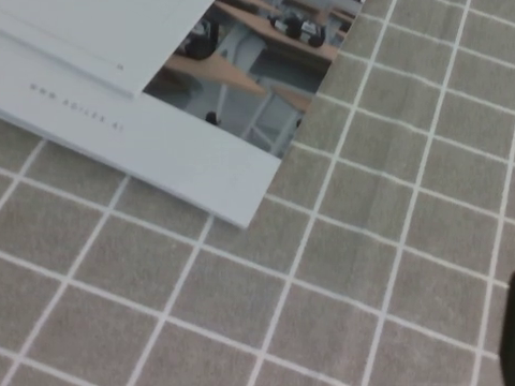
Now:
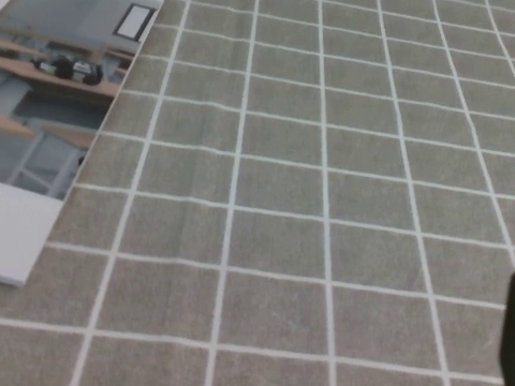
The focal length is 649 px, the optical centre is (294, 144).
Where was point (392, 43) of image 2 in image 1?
out of view
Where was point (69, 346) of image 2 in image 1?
[273, 288]
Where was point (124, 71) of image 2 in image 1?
[344, 34]
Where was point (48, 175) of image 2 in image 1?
[272, 134]
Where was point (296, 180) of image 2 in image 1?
[481, 171]
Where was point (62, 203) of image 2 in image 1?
[280, 161]
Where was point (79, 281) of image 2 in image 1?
[286, 234]
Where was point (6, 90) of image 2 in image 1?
[246, 46]
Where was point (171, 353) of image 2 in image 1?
[348, 312]
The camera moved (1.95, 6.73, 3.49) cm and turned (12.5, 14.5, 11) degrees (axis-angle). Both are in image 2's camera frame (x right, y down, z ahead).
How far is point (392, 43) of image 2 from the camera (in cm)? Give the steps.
Same point in image 1: out of view, so can't triangulate
Estimated depth ≈ 47.8 cm
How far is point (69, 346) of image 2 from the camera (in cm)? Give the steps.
Same point in image 1: (273, 288)
Lens distortion: small
Without the rotation = (273, 288) rotated by (-12.5, -14.5, -11) degrees = (142, 474)
Shift in y = 474 − 346 = 128 px
Pixels from centre = 474 − 144 = 330 px
Depth = (focal length × move down − pixels from centre × move ahead) ÷ shift = (649 × 6.73 − 330 × 3.49) ÷ 128 = (4367.77 − 1151.7) ÷ 128 = 3216.07 ÷ 128 = 25.1 cm
